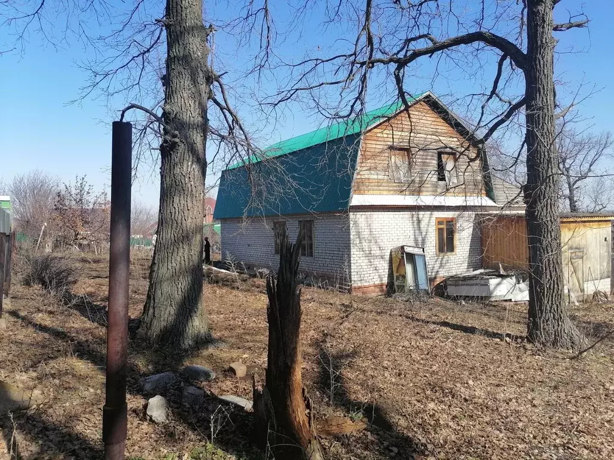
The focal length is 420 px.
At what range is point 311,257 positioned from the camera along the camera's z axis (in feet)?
47.6

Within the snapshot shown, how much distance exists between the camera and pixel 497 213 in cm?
871

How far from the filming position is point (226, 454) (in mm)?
3502

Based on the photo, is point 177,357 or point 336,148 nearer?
point 177,357

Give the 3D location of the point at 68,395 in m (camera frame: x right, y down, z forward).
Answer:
(-2.29, 1.59, 4.06)

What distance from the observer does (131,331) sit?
20.4 ft

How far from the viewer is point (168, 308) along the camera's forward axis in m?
5.96

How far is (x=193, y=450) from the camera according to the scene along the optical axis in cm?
347

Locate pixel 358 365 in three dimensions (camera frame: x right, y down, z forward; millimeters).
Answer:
(709, 1880, 5852)

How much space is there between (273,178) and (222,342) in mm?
3732

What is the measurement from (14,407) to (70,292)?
6.26m

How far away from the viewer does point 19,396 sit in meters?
3.75

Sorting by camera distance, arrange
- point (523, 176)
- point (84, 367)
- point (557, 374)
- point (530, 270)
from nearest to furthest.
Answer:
point (84, 367), point (557, 374), point (530, 270), point (523, 176)

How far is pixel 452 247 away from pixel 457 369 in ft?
32.5

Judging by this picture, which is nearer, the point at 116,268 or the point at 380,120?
the point at 116,268

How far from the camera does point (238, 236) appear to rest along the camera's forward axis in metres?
18.9

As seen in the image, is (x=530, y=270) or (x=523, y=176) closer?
(x=530, y=270)

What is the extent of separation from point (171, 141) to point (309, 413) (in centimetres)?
430

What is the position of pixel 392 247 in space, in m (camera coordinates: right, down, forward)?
(2.76, 0.57, 13.65)

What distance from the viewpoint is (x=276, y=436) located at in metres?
3.49

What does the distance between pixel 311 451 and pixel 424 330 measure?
4.94 m

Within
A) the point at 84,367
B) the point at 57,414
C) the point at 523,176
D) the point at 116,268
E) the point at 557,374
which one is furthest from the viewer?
the point at 523,176

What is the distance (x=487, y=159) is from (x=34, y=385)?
39.2ft
